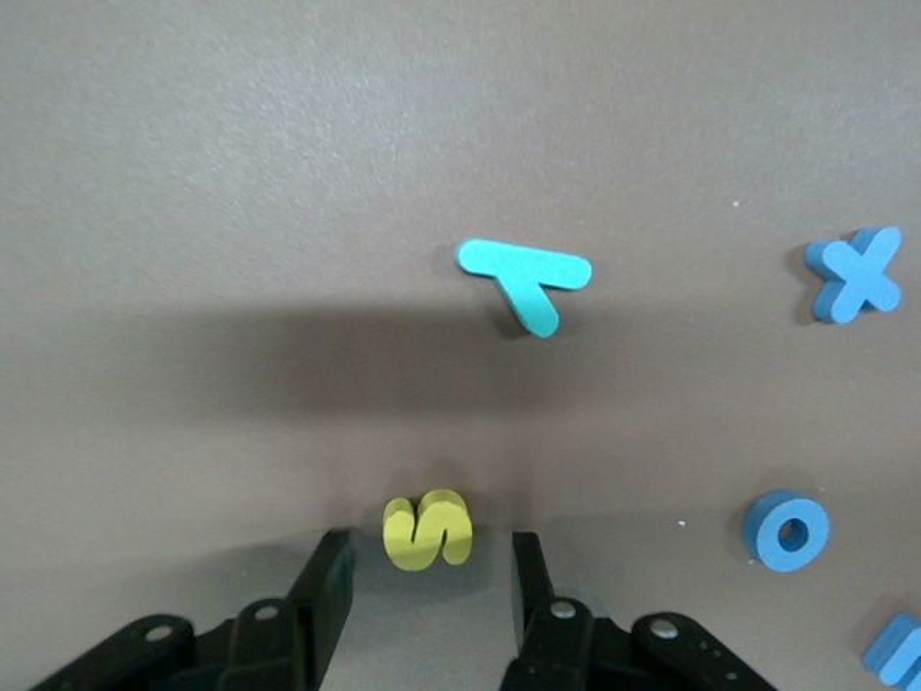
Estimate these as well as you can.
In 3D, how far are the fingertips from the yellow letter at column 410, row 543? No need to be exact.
2 centimetres
